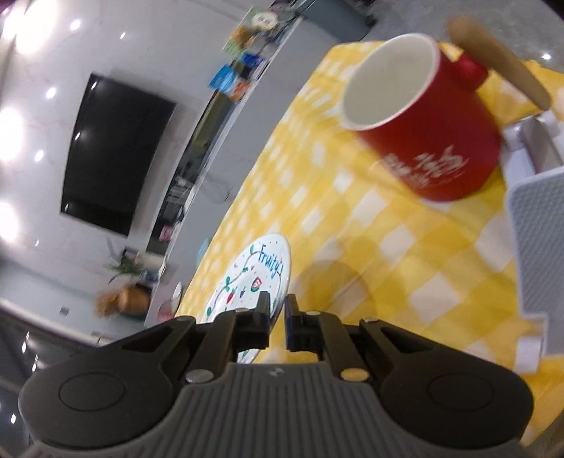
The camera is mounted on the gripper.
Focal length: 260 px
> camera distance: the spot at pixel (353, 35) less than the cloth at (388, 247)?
No.
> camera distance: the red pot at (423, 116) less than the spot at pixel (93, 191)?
Yes.
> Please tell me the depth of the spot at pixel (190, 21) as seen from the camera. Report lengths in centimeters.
About 121.1 centimeters.
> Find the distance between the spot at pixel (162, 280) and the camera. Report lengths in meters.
About 2.132 meters.
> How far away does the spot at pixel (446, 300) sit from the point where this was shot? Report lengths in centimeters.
About 14.5 centimeters.
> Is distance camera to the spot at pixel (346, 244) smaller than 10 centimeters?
No.
